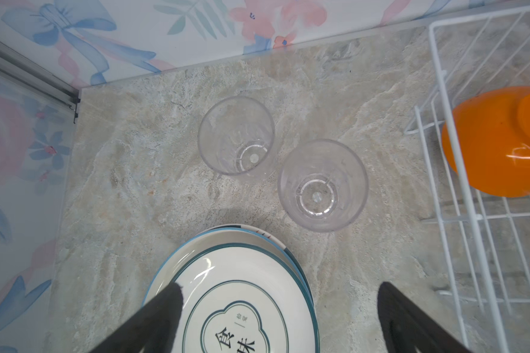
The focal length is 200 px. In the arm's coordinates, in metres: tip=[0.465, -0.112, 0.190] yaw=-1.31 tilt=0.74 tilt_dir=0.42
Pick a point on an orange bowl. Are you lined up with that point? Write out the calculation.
Orange bowl: pixel (507, 142)
Where the gripper would land if it went straight down: (295, 259)
Gap right in the image ≈ 0.207 m
Gap up in the image ≈ 0.103 m
Image right, in the arm's axes = (cos(yaw), sin(yaw)) = (cos(-1.31), sin(-1.31)) = (0.258, -0.966)
Image up, in the arm's axes = (-sin(yaw), cos(yaw)) = (0.966, 0.258)
Move = gap right × image right + gap up × image up = 0.207 × (0.258, -0.966) + 0.103 × (0.966, 0.258) = (0.153, -0.173) m
Target = tip + move = (0.465, -0.112) + (0.153, -0.173) = (0.618, -0.285) m
Distance to move = √(0.153² + (-0.173)²) = 0.231 m
Lined up (within 0.02 m)? 0.231 ≥ 0.02, so no
